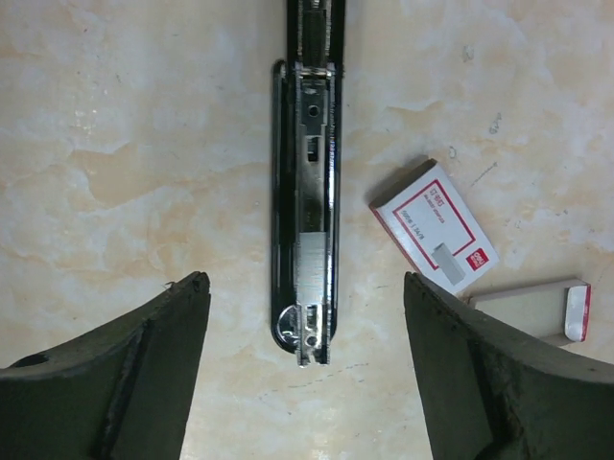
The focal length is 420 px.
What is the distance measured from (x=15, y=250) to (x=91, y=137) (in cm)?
7.0

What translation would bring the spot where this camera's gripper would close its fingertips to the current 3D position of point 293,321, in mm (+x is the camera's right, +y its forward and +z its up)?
(-7, 66, -28)

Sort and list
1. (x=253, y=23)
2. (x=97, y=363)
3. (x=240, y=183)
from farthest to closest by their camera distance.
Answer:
(x=240, y=183) → (x=253, y=23) → (x=97, y=363)

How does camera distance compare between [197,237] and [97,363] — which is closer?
[97,363]

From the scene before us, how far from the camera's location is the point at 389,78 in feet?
0.643

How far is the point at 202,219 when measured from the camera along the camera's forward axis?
0.208m

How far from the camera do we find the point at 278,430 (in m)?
0.255

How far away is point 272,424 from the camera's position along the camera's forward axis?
0.829 feet

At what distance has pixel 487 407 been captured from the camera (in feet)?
0.267

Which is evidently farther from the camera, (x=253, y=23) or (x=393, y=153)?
(x=393, y=153)

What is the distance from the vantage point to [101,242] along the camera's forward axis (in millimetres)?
206

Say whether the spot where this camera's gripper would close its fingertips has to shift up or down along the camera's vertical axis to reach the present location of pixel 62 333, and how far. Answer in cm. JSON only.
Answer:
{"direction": "down", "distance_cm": 3.6}

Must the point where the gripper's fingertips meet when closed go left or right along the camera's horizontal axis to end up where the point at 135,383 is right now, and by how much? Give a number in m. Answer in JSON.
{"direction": "left", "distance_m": 0.035}

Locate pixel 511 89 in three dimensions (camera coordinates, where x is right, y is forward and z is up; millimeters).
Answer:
(101, 204, 70)

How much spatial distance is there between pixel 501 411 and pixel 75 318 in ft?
0.698

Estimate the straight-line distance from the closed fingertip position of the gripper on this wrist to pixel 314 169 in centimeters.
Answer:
5.5

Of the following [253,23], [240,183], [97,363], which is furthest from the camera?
[240,183]

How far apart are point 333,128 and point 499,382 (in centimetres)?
12.6

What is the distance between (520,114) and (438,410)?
0.162 meters

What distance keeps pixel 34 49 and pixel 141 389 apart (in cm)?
16.5

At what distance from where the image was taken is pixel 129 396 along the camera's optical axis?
83 mm

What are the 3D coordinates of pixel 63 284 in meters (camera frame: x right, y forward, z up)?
(-0.125, 0.211, -0.028)

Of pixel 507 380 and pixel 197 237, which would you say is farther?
pixel 197 237

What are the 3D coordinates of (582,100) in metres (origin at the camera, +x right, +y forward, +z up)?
(0.141, 0.209, 0.066)

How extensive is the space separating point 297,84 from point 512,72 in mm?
111

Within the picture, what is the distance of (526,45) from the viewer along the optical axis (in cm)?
19.8

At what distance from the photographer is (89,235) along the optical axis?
204 mm
